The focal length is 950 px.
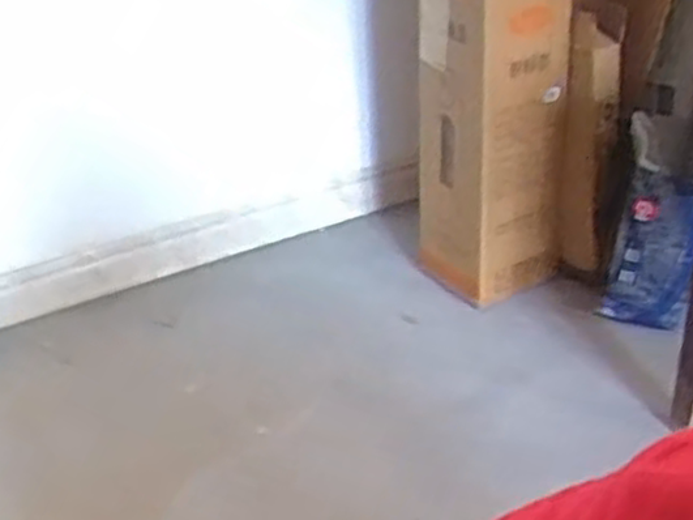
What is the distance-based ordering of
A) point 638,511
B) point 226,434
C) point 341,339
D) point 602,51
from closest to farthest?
point 638,511 → point 226,434 → point 341,339 → point 602,51

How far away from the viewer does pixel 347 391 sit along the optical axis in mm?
1568

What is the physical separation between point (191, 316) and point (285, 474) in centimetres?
39.7

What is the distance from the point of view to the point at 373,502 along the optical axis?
1.466m

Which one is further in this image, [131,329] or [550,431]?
[131,329]

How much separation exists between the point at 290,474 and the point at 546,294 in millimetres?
653

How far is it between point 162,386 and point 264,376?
0.583ft

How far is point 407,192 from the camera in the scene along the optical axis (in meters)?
2.252

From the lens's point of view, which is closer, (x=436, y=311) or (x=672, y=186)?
(x=672, y=186)

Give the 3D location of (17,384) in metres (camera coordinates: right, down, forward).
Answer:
(-0.573, 0.217, 1.638)

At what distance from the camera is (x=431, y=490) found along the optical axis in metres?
1.485

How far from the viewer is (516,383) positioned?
5.435ft

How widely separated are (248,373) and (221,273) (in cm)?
36.0

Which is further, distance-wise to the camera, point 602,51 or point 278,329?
point 602,51

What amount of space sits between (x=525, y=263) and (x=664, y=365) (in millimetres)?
329

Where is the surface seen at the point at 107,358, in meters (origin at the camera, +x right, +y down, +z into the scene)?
(-0.421, 0.174, 1.666)

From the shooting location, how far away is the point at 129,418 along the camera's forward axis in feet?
5.029

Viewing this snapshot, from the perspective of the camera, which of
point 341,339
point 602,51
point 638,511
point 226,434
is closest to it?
point 638,511

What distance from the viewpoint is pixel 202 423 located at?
4.932ft

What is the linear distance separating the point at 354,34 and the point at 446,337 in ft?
1.828

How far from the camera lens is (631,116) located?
186.5 cm

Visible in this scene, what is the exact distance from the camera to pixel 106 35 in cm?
146.5

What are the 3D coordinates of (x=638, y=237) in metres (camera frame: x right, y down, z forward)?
(0.507, -0.040, 1.679)
